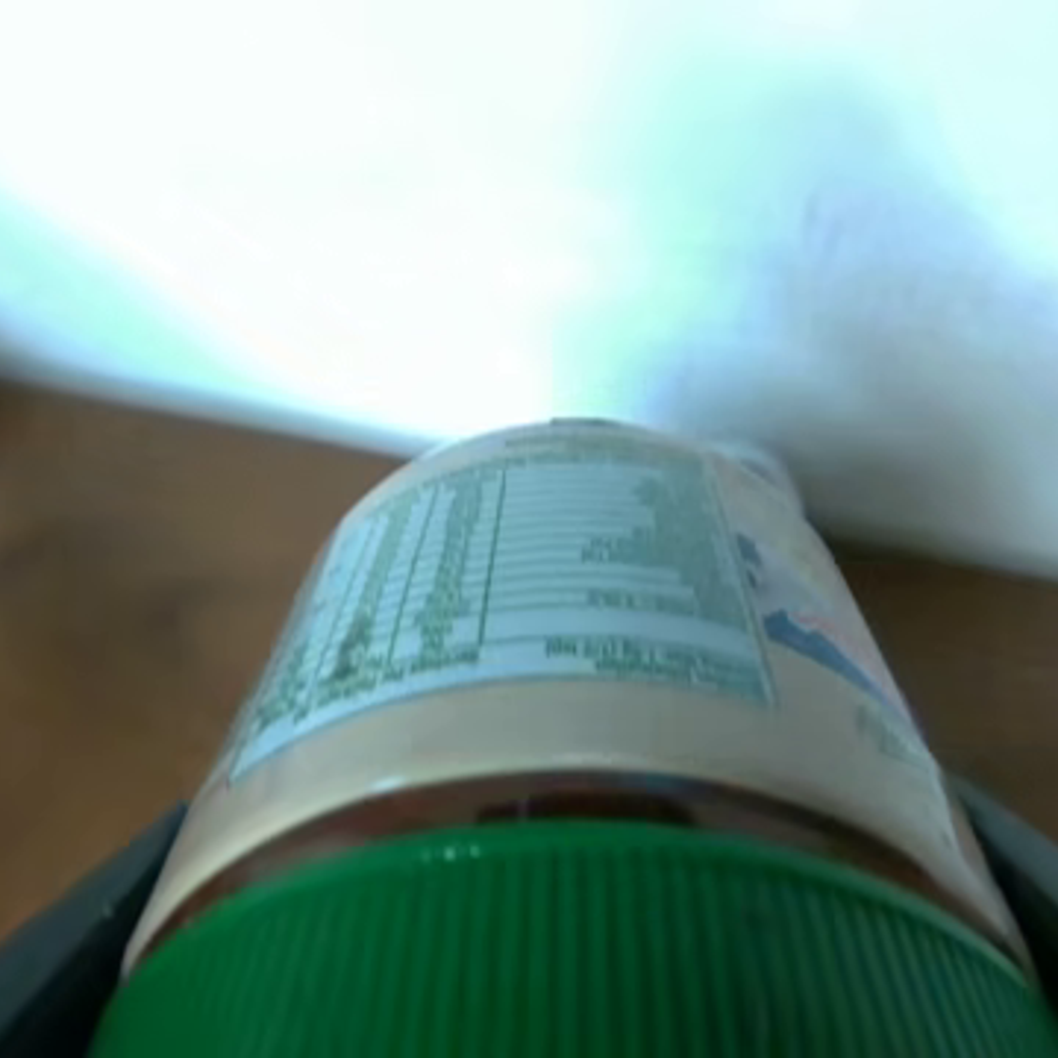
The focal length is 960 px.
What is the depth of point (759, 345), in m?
0.33
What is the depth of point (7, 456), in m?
0.46
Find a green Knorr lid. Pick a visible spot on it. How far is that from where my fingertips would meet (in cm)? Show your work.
Where the fingertips would meet: at (541, 875), depth ≈ 9.5 cm
Green Knorr lid: at (515, 938), depth ≈ 5.1 cm
Forward = object depth - fingertip depth = 5.1 - 9.5 = -4.4 cm
Right of the fingertips ≈ -0.1 cm
Down from the fingertips ≈ -1.3 cm
Straight-line distance = sqrt(forward^2 + right^2 + down^2) = sqrt((-4.4)^2 + (-0.1)^2 + (-1.3)^2) = 4.6 cm
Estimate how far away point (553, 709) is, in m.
0.06
